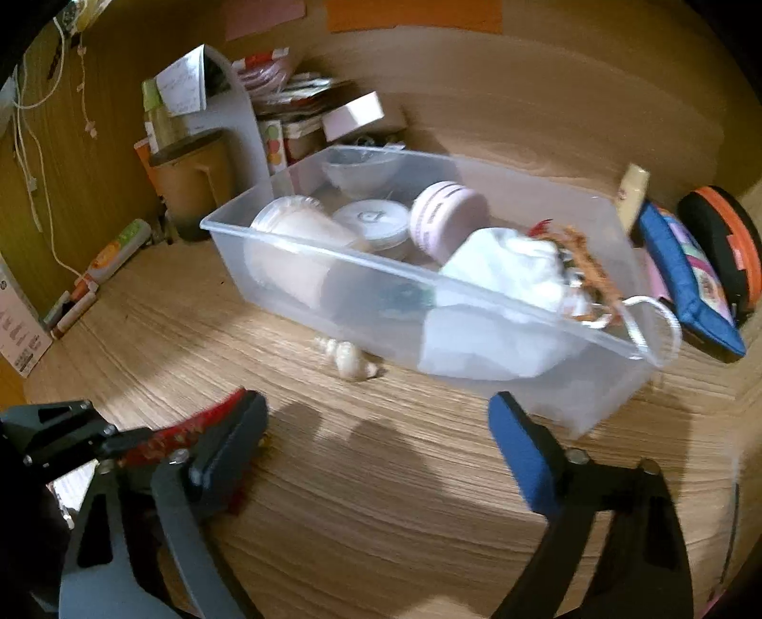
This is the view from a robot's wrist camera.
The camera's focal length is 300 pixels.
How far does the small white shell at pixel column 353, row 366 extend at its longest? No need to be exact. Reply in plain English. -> I'd say 35 millimetres.
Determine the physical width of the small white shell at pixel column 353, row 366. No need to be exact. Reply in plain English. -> The small white shell at pixel column 353, row 366: about 16 millimetres.
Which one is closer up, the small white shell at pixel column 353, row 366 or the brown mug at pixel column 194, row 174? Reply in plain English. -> The small white shell is closest.
